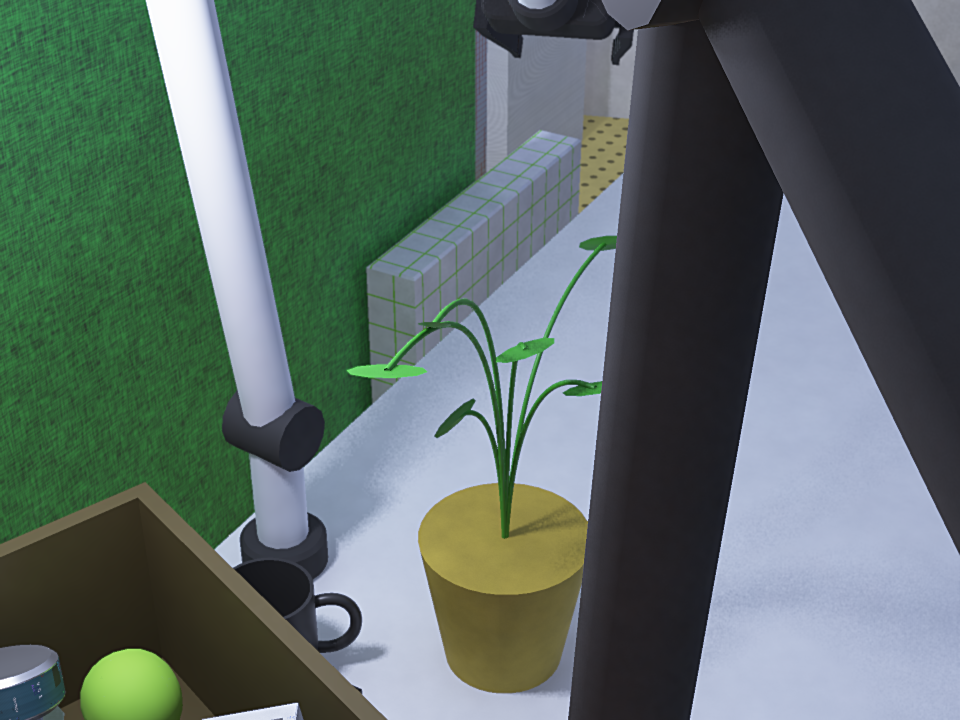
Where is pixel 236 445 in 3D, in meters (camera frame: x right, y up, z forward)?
(-0.204, -0.072, 1.264)

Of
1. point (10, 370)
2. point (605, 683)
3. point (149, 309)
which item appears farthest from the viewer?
point (149, 309)

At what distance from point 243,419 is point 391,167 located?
998mm

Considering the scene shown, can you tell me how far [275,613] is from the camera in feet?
3.422

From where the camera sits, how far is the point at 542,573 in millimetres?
1150

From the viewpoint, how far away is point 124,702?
104.9cm

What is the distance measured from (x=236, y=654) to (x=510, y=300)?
0.728m

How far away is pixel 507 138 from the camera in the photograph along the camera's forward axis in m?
3.345

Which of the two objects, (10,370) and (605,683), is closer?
(605,683)

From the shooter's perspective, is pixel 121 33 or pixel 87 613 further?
pixel 121 33

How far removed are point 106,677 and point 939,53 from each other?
2.534 feet

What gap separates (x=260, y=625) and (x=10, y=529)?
71.6 cm

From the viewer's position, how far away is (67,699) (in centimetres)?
119.4

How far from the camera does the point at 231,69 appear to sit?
1787mm

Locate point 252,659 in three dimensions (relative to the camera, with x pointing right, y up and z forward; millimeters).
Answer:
(-163, -214, 1077)

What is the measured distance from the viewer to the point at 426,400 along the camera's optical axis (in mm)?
1564

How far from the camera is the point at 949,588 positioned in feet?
4.336

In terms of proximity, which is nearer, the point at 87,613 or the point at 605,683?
the point at 605,683

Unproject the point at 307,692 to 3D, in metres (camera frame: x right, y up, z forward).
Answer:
(-0.116, -0.224, 1.015)

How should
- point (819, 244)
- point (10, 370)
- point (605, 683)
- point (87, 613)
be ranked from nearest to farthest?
1. point (819, 244)
2. point (605, 683)
3. point (87, 613)
4. point (10, 370)

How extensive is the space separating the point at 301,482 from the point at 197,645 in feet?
0.603

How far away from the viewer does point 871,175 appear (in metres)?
0.465

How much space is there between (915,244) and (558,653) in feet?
2.667
